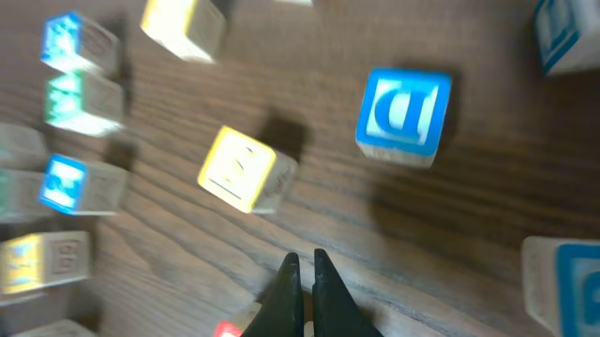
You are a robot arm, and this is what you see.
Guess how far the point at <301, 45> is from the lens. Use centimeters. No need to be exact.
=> About 17 cm.
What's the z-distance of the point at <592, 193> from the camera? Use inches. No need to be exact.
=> About 5 in.
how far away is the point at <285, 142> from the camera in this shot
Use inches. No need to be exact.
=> About 6 in.
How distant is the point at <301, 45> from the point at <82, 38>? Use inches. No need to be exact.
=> About 6 in.
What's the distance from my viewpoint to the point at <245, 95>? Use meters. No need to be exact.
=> About 0.18 m.
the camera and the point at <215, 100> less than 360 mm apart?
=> Yes.
